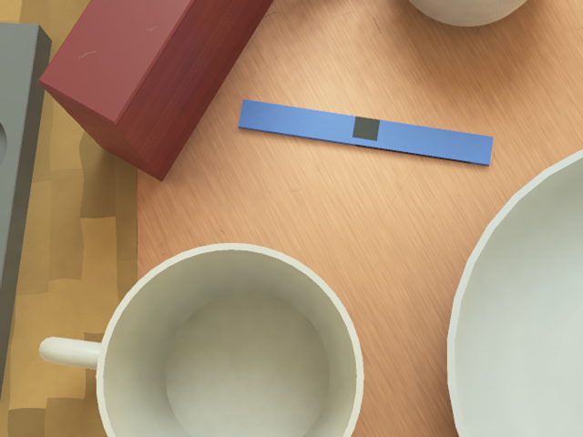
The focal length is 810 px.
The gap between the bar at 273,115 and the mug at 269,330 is 2.9 inches.
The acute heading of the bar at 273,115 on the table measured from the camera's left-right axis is 9 degrees.
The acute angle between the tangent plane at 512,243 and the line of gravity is 42 degrees.
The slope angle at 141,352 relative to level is 83 degrees.
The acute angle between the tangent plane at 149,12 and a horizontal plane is 0 degrees.
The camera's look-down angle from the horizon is 79 degrees.
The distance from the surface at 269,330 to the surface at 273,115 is 4.0 inches.
